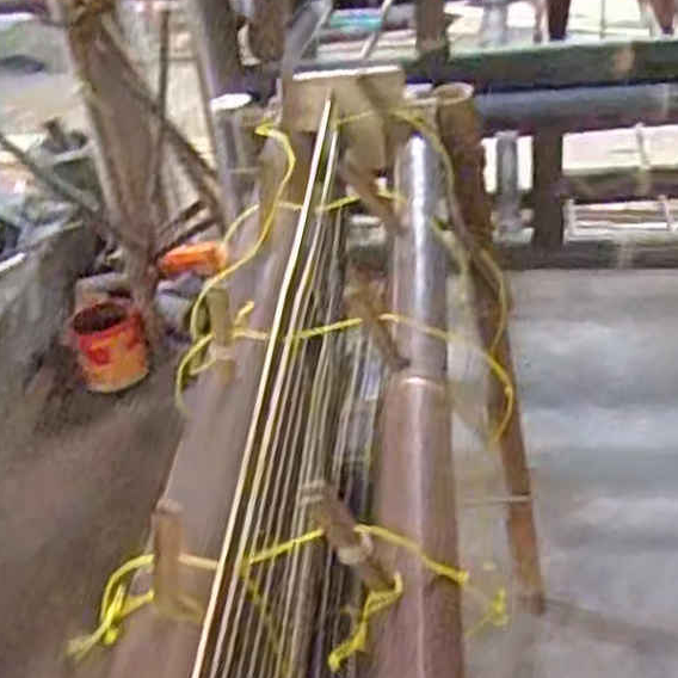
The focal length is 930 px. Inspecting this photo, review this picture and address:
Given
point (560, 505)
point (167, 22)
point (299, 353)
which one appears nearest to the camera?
point (299, 353)

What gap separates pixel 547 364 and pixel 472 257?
38.49 inches

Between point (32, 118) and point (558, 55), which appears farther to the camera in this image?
point (32, 118)

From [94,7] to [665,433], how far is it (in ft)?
4.402

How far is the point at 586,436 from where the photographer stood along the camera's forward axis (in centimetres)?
174.7

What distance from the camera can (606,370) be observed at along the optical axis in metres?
2.005

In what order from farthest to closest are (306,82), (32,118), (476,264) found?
1. (32,118)
2. (476,264)
3. (306,82)

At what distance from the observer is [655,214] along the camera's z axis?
231.7cm

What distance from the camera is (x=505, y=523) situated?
1358mm

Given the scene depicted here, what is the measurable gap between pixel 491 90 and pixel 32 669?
4.261 feet

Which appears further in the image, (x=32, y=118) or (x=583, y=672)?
(x=32, y=118)

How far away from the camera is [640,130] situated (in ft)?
6.493

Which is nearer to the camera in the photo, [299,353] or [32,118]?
[299,353]

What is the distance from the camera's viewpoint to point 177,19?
211.6 centimetres

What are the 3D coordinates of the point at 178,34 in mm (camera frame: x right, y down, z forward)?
(-377, -716, 2156)

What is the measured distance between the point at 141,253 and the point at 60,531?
62.8cm

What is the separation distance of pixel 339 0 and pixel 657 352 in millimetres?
1062

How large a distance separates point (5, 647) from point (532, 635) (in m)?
0.906

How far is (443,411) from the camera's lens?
628 millimetres

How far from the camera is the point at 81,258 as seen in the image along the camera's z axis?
2.028m

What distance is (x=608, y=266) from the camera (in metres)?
1.838

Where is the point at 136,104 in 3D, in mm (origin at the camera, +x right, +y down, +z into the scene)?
(-406, -471, 1857)

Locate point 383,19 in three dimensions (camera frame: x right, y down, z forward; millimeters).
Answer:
(105, -750, 2142)
